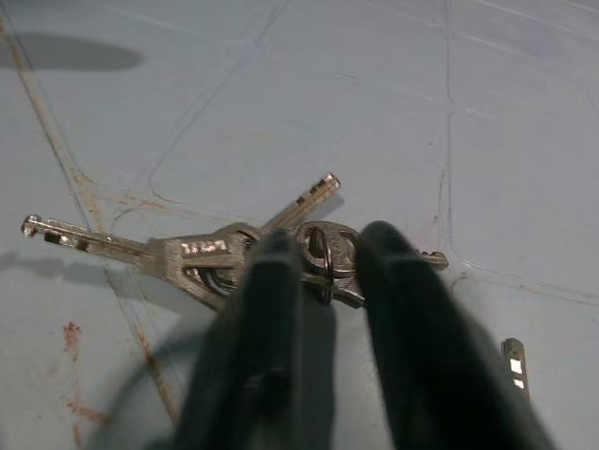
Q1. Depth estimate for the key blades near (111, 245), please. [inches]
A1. 3.9 in.

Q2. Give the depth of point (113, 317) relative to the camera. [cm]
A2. 9.8 cm.

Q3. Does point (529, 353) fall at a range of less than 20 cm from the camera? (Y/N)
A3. Y.

